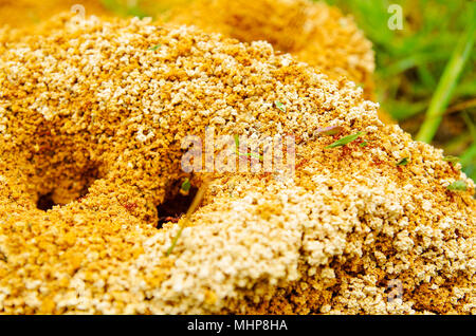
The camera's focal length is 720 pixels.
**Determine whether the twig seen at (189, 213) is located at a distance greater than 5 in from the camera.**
yes

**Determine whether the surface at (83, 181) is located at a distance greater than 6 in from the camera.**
yes

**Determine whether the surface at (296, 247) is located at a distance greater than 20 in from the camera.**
no

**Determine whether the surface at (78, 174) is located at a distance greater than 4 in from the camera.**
yes

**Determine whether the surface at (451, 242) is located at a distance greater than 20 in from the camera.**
no

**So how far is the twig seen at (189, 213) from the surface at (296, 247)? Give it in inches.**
Approximately 1.3 in.

